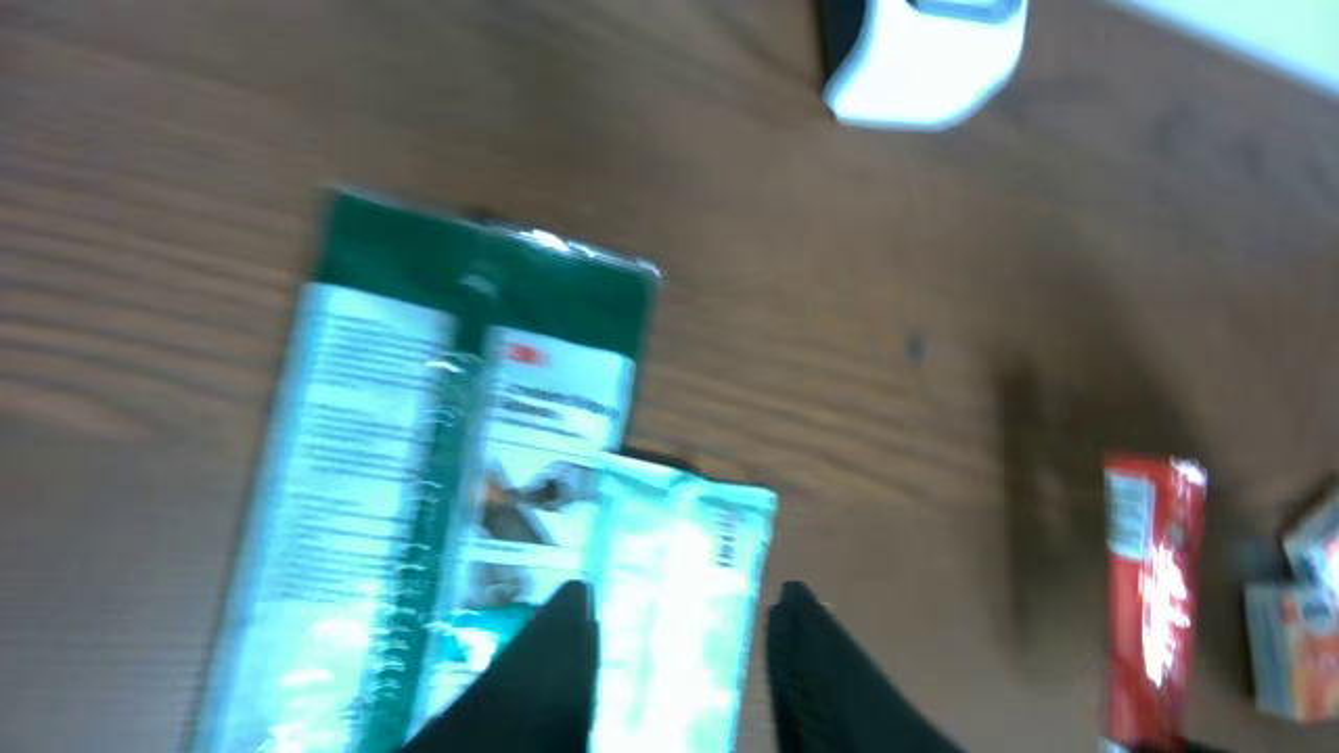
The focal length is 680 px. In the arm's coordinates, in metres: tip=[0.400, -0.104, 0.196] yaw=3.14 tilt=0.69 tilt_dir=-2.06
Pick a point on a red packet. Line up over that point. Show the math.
Red packet: at (1155, 484)
Going straight down, the gripper lands at: (499, 525)
Gap right in the picture ≈ 0.253 m
Gap up in the picture ≈ 0.017 m
Picture right, in the arm's axes = (cos(yaw), sin(yaw)) = (cos(3.14), sin(3.14)) = (-1.000, 0.002)
Picture up, in the arm's axes = (-sin(yaw), cos(yaw)) = (-0.002, -1.000)
Move = gap right × picture right + gap up × picture up = 0.253 × (-1.000, 0.002) + 0.017 × (-0.002, -1.000) = (-0.253, -0.016) m
Target = tip + move = (0.400, -0.104) + (-0.253, -0.016) = (0.147, -0.120) m
Distance to move = √((-0.253)² + (-0.016)²) = 0.254 m
Lined up before the move (within 0.02 m)? 0.254 ≥ 0.02, so no
